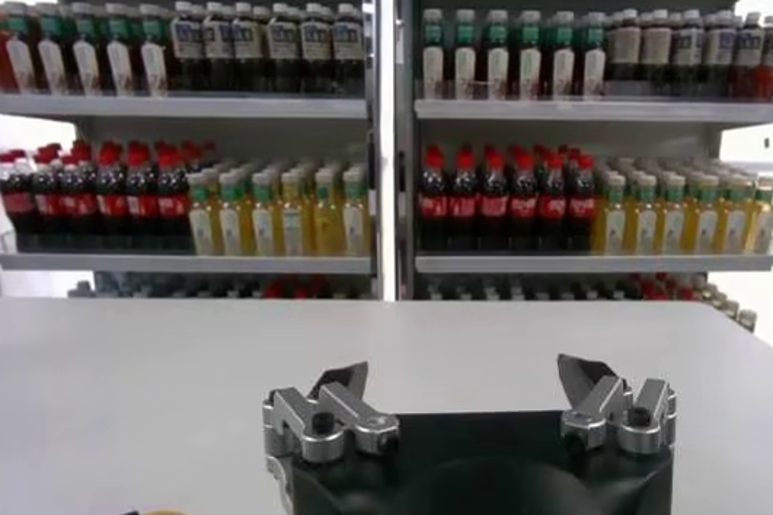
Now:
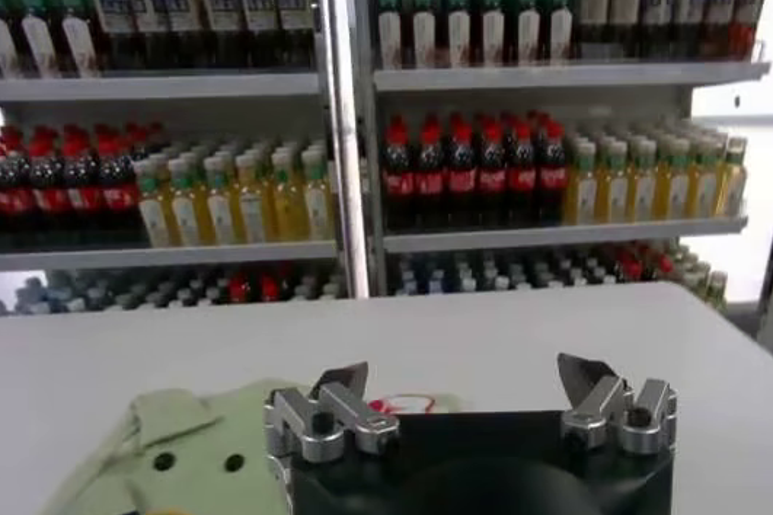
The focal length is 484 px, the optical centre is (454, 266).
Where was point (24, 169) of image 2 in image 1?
[91, 177]
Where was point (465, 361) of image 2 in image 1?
[494, 356]
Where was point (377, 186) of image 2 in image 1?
[411, 210]
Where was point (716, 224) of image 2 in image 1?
[746, 260]
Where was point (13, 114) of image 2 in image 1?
[85, 130]
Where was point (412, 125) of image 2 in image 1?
[448, 154]
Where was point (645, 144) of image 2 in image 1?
[674, 179]
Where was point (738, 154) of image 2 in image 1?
[768, 193]
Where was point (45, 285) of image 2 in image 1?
[93, 289]
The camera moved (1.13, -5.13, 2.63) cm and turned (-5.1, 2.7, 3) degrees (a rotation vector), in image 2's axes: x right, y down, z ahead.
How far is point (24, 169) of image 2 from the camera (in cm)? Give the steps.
Match in image 1: (91, 177)
Lens distortion: small
Without the rotation = (91, 177) rotated by (5.1, -2.7, -3) degrees = (41, 148)
Disparity in y = 148 - 169 = -21 px
Pixels from centre = 148 - 266 = -118 px
Depth = (focal length * move down - pixels from centre * move ahead) / disparity = (484 * (-5.13) - (-118) * 2.63) / (-21) = (-2482.92 - (-310.34)) / (-21) = -2172.58 / (-21) = 103.5 cm
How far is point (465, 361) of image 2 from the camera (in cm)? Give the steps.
Match in image 1: (494, 356)
Lens distortion: small
Without the rotation = (494, 356) rotated by (5.1, -2.7, -3) degrees = (474, 310)
Disparity in y = 310 - 361 = -51 px
Pixels from centre = 310 - 266 = 44 px
Depth = (focal length * move down - pixels from centre * move ahead) / disparity = (484 * (-5.13) - 44 * 2.63) / (-51) = (-2482.92 - 115.72) / (-51) = -2598.64 / (-51) = 51.0 cm
